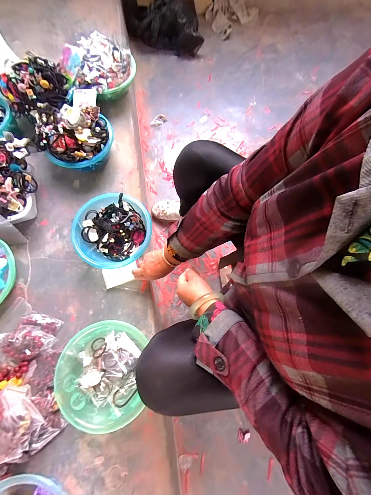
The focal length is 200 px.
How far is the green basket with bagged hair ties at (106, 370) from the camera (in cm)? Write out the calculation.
Endpoints: (100, 321), (100, 434)
Real size: about 29.8 cm
Size in pixels = 434 - 321 = 113 px
Depth = focal length * real size / size in pixels = 200 * 29.8 / 113 = 52.7 cm
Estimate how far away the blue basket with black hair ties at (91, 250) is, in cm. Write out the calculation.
Endpoints: (70, 230), (152, 230)
Real size: about 25.3 cm
Size in pixels = 152 - 70 = 82 px
Depth = focal length * real size / size in pixels = 200 * 25.3 / 82 = 61.7 cm
